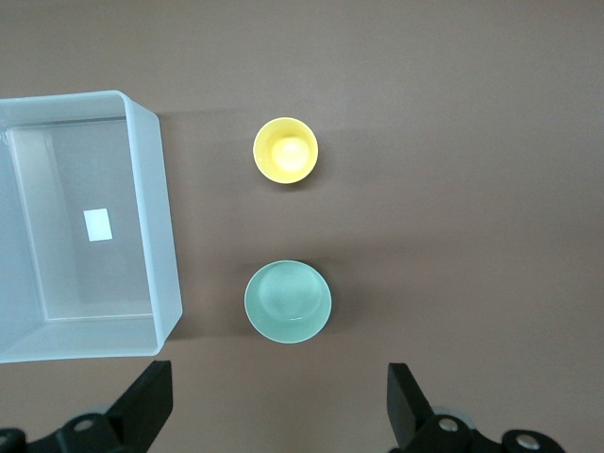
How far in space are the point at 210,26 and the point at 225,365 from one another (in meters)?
0.49

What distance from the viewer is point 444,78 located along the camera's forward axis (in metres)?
0.49

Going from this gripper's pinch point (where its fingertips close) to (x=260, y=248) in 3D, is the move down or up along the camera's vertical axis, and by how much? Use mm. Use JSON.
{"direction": "up", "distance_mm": 36}

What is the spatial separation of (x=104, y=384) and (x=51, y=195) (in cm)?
30.7

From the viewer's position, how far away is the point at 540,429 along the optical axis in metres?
0.57

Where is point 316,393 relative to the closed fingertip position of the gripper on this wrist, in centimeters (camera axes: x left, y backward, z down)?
(-2.9, -41.1, 19.4)

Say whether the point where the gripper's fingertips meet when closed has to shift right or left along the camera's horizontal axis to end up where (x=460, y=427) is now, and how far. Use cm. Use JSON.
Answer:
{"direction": "right", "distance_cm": 5.4}

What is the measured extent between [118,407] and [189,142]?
45.1cm

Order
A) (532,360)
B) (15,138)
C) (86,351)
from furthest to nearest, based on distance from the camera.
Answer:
(532,360) > (15,138) > (86,351)

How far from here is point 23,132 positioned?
0.52m

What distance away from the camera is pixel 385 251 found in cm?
53.3

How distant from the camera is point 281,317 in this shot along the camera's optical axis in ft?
1.82

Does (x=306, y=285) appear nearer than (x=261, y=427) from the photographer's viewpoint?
Yes

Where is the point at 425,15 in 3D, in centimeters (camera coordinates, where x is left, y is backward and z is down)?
(-15.9, -47.8, -28.4)

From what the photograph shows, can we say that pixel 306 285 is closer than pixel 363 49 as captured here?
No

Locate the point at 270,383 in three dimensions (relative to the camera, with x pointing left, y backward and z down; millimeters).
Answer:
(54, -575, 241)

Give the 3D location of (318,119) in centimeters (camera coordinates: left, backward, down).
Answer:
(-1.9, -50.5, -15.4)

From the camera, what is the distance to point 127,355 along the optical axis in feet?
1.51

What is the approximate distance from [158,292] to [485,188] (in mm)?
464

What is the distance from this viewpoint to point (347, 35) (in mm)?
485

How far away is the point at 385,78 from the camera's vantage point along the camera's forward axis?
1.618 feet

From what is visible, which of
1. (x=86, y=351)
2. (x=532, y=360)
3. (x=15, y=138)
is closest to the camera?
(x=86, y=351)

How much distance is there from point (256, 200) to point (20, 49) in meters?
0.38

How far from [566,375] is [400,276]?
0.993ft

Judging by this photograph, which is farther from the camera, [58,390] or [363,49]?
[58,390]

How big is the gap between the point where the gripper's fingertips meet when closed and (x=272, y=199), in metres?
0.38

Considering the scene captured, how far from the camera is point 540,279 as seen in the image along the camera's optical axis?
20.97 inches
